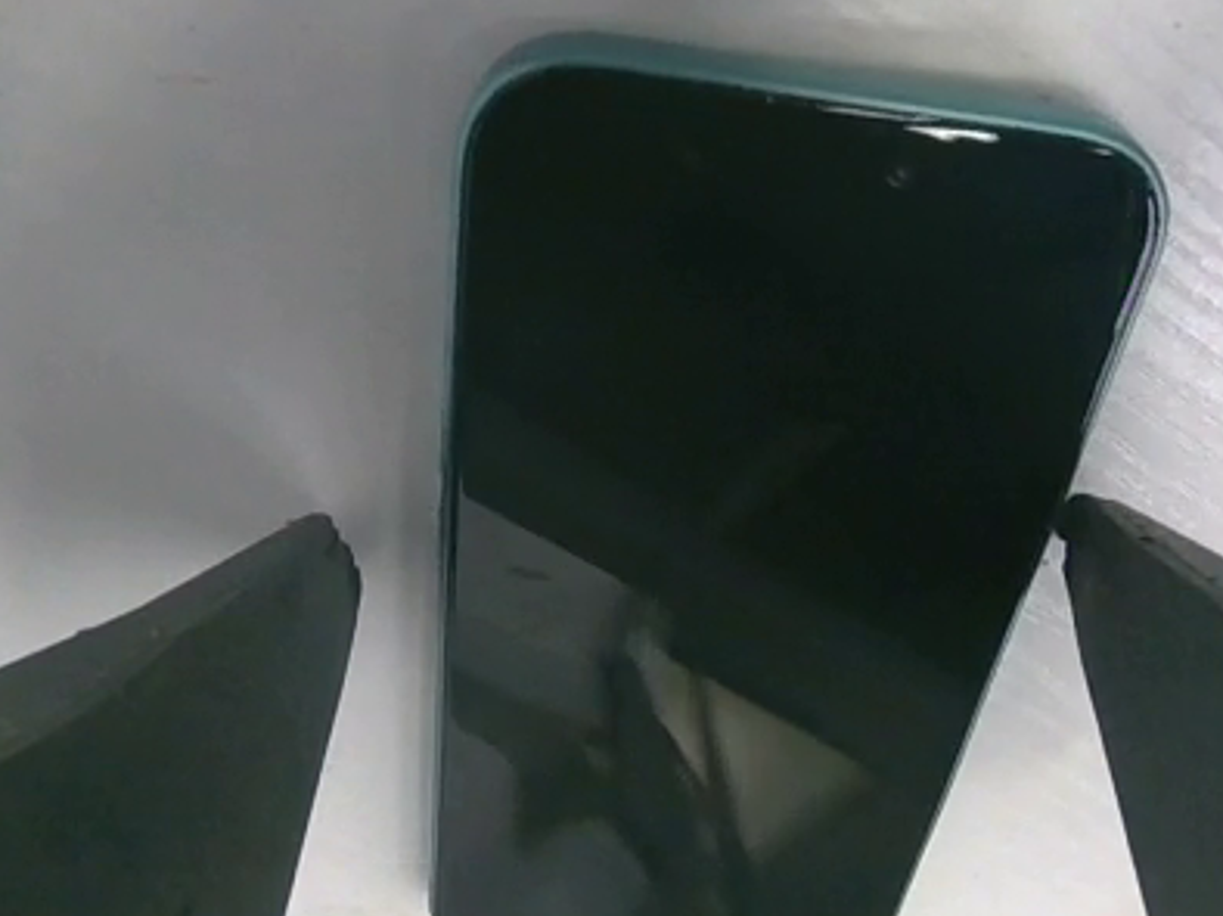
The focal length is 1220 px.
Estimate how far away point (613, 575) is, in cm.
14.6
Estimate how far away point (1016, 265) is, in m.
0.125
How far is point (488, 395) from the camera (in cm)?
13.2
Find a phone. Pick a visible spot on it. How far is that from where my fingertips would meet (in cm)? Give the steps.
Where the fingertips would meet: at (709, 526), depth ≈ 14.9 cm
Phone: at (796, 318), depth ≈ 12.8 cm
Ahead = object depth - fingertip depth = 12.8 - 14.9 = -2.1 cm
Right of the fingertips ≈ 0.9 cm
Down from the fingertips ≈ -2.4 cm
Total distance = √(ahead² + right² + down²) = √((-2.1)² + 0.9² + (-2.4)²) = 3.3 cm
